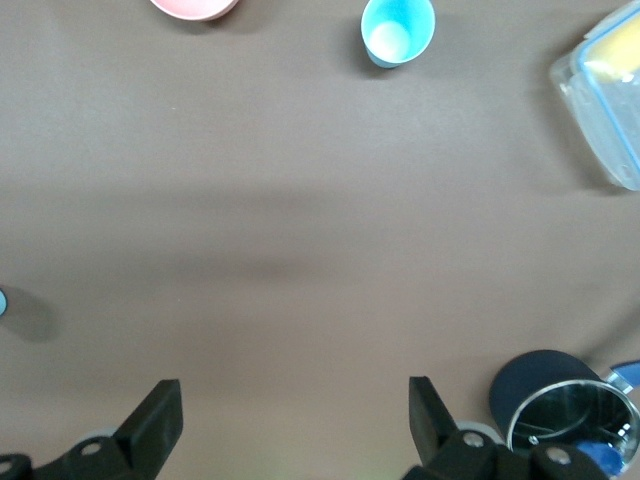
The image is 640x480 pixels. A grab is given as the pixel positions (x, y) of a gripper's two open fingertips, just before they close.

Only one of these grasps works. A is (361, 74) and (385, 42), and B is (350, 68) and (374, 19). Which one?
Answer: A

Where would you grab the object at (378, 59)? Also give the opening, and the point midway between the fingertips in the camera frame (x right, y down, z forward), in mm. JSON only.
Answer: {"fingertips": [[364, 66], [380, 49]], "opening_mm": 27, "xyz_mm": [61, -222, 467]}

